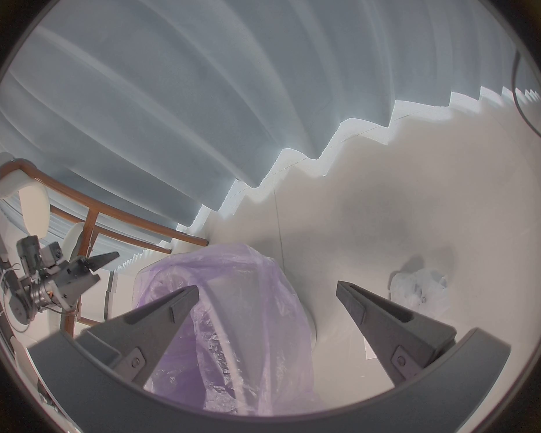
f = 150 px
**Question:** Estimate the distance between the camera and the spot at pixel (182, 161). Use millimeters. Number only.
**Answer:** 387

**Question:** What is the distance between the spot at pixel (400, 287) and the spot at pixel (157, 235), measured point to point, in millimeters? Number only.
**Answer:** 916

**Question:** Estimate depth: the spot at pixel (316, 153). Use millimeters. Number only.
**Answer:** 351

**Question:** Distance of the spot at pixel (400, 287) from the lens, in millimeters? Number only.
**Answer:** 181

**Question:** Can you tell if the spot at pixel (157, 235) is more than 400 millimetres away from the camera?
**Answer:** Yes

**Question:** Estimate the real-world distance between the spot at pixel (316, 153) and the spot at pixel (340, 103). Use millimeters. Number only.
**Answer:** 164

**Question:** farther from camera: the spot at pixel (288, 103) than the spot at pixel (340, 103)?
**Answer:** No

